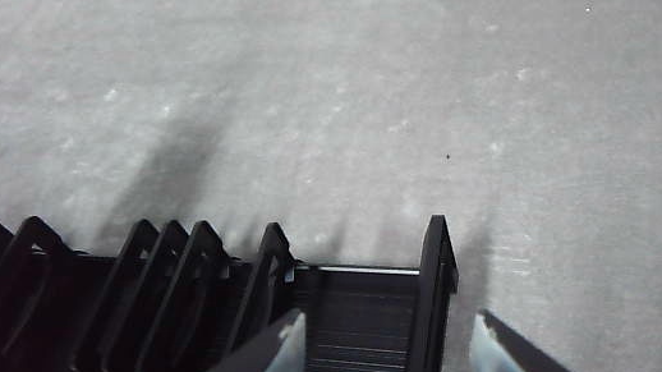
In which lateral direction, left or right, does the black rack at pixel (142, 339) sit relative to the gripper?
=> left
Along the direction of approach, how far does the black rack at pixel (142, 339) lie ahead of the tips? (Unit: inches) Just the number.
=> 7.3
